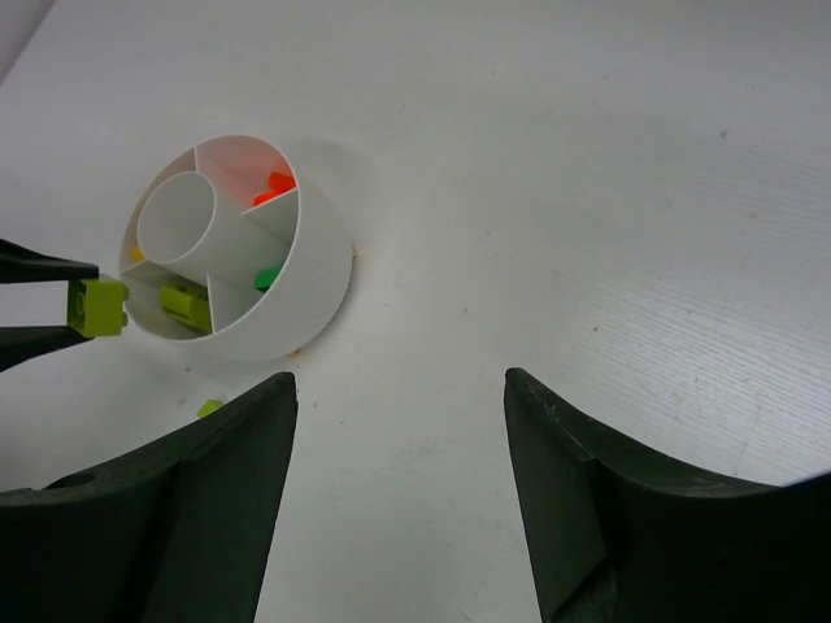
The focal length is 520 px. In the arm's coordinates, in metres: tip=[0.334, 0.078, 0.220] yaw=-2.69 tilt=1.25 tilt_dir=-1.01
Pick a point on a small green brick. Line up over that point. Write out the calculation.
Small green brick: pixel (96, 314)
Going straight down, the gripper lands at: (511, 447)
Error right in the picture ≈ -0.207 m
Error up in the picture ≈ 0.068 m
Picture right, in the arm's axes = (cos(yaw), sin(yaw)) = (cos(-2.69), sin(-2.69)) = (-0.900, -0.436)
Picture up, in the arm's axes = (-sin(yaw), cos(yaw)) = (0.436, -0.900)
Move = error right × picture right + error up × picture up = -0.207 × (-0.900, -0.436) + 0.068 × (0.436, -0.900) = (0.216, 0.029) m
Target = tip + move = (0.334, 0.078) + (0.216, 0.029) = (0.550, 0.107) m
Length of the move = √(0.216² + 0.029²) = 0.218 m
Lined up to begin with (within 0.02 m)? 0.218 ≥ 0.02, so no
